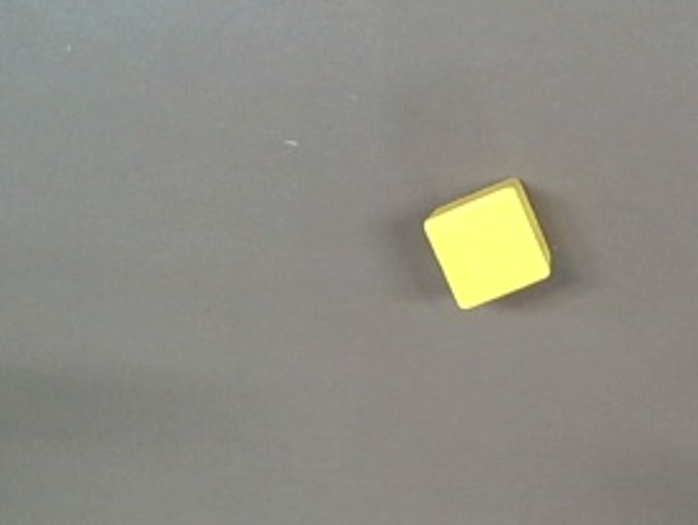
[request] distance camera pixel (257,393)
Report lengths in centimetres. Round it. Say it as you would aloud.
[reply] Fifty-seven centimetres.
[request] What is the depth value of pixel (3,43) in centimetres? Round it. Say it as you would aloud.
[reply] Fifty-six centimetres.
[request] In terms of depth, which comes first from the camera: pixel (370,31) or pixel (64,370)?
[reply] Pixel (370,31).
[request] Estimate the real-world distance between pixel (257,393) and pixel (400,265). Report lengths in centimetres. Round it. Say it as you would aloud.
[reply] Eleven centimetres.
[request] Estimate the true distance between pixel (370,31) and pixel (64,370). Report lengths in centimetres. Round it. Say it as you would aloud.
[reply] Twenty-seven centimetres.
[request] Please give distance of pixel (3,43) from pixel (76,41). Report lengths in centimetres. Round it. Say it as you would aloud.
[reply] Four centimetres.
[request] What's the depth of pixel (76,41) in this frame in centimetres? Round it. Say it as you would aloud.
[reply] Fifty-five centimetres.
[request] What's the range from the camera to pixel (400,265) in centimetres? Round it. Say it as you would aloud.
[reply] Fifty-four centimetres.
